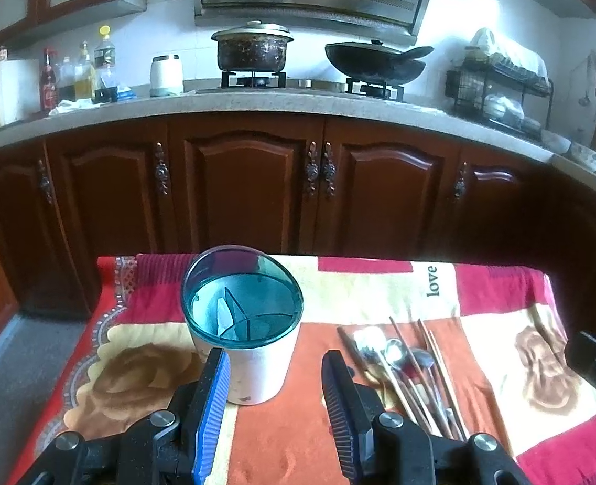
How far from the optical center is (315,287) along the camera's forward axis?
1.589ft

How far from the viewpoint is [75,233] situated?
2.798 ft

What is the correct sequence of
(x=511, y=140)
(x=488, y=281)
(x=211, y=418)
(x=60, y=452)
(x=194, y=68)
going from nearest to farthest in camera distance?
(x=60, y=452)
(x=211, y=418)
(x=488, y=281)
(x=511, y=140)
(x=194, y=68)

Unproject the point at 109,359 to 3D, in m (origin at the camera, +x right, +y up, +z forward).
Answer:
(-0.253, -0.152, 0.359)

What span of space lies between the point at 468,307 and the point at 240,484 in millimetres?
444

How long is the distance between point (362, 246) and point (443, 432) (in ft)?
2.263

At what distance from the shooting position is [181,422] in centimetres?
7.3

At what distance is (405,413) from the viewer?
0.327m

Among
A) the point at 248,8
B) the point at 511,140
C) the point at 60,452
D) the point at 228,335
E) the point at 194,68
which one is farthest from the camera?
the point at 194,68

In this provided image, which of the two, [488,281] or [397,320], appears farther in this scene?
[488,281]

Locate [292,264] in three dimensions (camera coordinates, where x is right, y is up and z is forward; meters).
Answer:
(-0.008, -0.034, 0.498)

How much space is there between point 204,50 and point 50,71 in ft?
2.041

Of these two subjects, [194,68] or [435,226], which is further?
[194,68]

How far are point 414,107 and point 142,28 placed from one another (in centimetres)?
110.8

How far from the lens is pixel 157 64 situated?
79.4cm

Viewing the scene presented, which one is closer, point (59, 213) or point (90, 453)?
point (90, 453)

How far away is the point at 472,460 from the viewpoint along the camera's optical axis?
5.8 centimetres

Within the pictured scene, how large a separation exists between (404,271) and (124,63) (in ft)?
4.411

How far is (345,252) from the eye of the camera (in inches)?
37.85

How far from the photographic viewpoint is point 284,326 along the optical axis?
314mm

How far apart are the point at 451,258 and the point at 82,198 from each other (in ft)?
3.864

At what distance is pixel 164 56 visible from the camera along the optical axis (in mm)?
796

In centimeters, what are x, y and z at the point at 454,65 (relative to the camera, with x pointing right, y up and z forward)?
(71.0, 81.4, 118.2)
